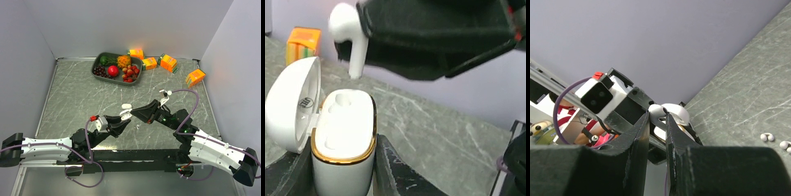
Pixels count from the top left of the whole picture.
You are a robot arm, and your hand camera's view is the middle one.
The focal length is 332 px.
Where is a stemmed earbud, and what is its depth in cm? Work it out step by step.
Pixel: (348, 32)
Edge pixels: (336, 5), (362, 72)
Size in pixels = sqrt((362 - 336)^2 + (72 - 5)^2) = 72 px
Real size ≈ 2.9 cm
Depth = focal length * real size / size in pixels = 332 * 2.9 / 72 = 13.4 cm
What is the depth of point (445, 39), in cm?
15.0
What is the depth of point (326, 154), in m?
0.108
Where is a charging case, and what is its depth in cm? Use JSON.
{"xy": [343, 154], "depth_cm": 10.8}
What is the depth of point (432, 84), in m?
0.781
